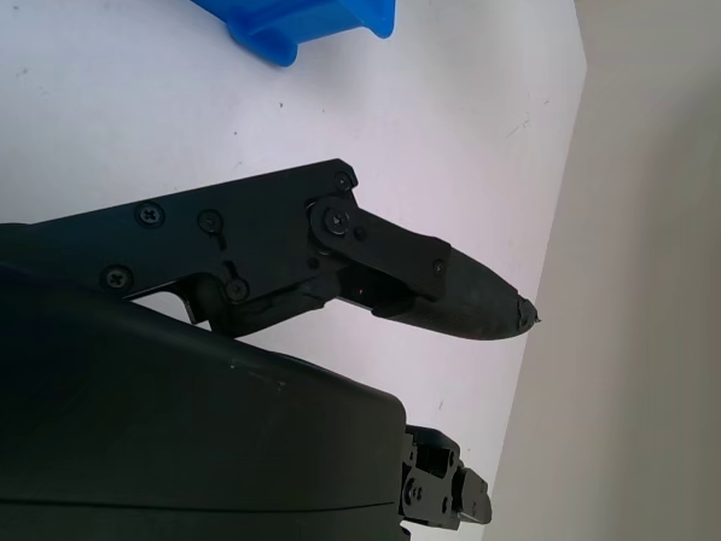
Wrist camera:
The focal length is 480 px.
| the point at 469,116 depth value (inches) | 18 |
| the point at 193,82 depth value (inches) | 9 |
| the point at 568,58 vs the point at 364,57 nearer camera | point at 364,57 |
| depth to the point at 238,144 (inches) | 10 |
| greater camera distance (the point at 123,158, the point at 307,262) | point at 123,158 |
| dist the point at 238,144 to the point at 568,58 (inches) | 26 |
